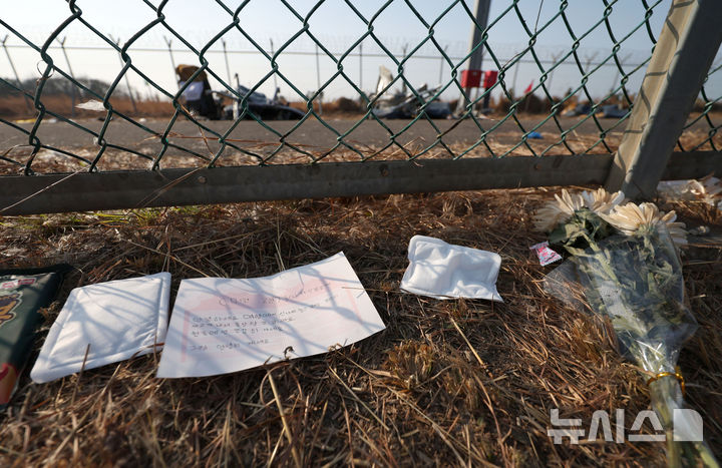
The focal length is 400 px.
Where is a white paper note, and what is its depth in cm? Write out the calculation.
Position in the image: (266, 319)
Endpoints: (165, 341), (368, 297)
Size in the image = sqrt((368 - 165)**2 + (341 - 297)**2) = 208 px
True size ~ 19.5 cm
Distance from the camera = focal length * true size / size in the image = 400 * 19.5 / 208 = 37.5 cm
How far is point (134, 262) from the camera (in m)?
0.423
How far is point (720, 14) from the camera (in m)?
0.433
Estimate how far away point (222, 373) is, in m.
0.322
